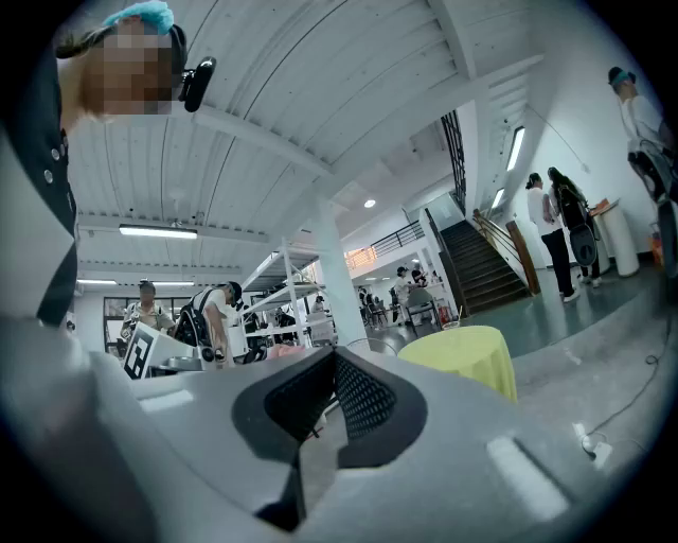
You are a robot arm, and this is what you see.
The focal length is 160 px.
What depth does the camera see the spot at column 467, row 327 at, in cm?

~88.0cm

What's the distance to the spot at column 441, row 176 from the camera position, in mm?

~5624mm

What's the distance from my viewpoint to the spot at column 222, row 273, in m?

~3.872m

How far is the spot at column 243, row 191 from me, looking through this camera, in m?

~1.920m

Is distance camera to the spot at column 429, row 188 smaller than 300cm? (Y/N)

N

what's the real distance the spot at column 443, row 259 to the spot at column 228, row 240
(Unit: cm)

~397.5cm

